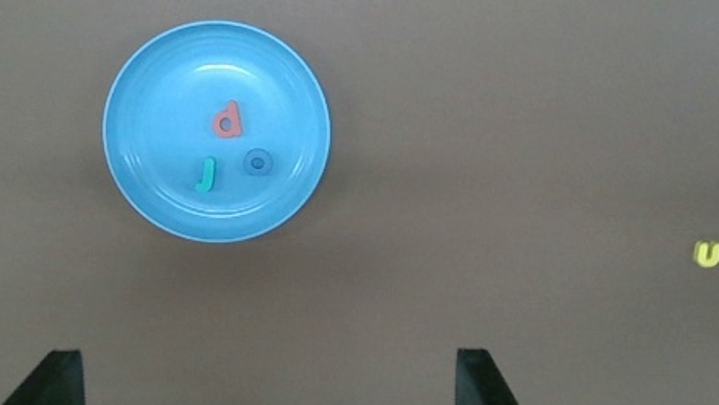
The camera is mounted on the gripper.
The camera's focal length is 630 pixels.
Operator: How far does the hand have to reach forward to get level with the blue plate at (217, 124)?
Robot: 16.1 in or so.
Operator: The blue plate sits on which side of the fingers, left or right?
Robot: Easy: left.
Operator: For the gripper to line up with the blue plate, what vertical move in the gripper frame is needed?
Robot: Target offset 1.0 in up.
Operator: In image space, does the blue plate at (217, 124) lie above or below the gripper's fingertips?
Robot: The blue plate at (217, 124) appears above the gripper's fingertips in the photo.
